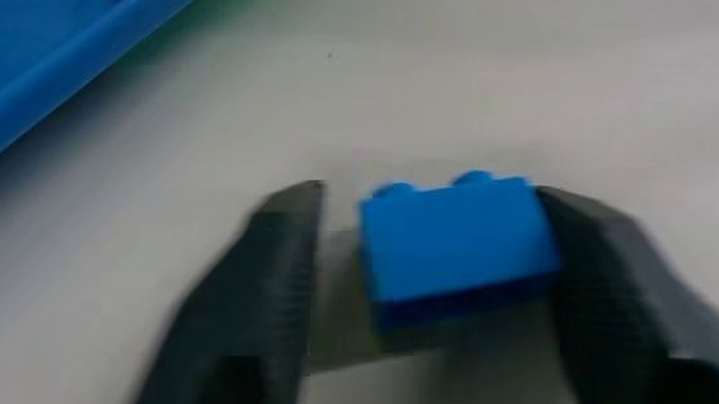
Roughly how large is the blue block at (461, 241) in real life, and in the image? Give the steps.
Physical size ≈ 3.2 cm
Edges: (365, 261), (548, 225)
Apparent size = √((548 - 365)² + (261 - 225)²) = 187 px
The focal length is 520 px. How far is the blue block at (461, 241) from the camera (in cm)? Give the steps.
Distance from the camera = focal length × physical size / apparent size = 520 × 3.2 / 187 = 8.9 cm
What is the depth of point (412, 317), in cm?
8.8
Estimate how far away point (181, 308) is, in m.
0.07
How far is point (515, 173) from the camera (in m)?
0.11
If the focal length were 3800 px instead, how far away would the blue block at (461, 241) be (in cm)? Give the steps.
Distance from the camera = focal length × physical size / apparent size = 3800 × 3.2 / 187 = 65.0 cm
